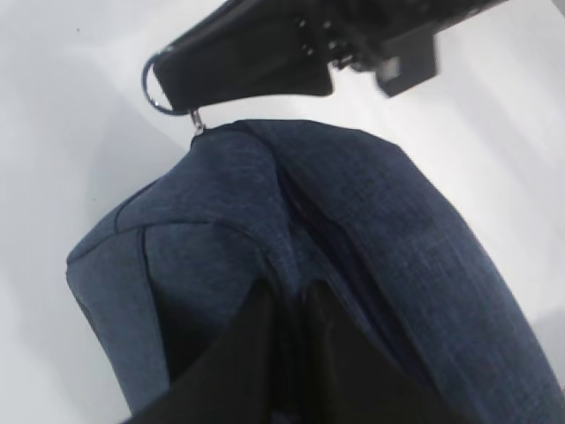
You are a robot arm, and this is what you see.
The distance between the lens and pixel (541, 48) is 56.2 centimeters.
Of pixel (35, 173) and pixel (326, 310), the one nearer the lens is pixel (326, 310).
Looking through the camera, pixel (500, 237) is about 44.1 centimeters away.
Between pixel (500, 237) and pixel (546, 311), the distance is 8.5 centimeters.
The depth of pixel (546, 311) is 43.7 centimeters.
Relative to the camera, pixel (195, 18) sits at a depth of 37.5 centimeters.
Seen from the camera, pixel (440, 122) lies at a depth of 45.5 centimeters.
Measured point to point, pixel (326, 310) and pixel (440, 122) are 40.2 centimeters apart.
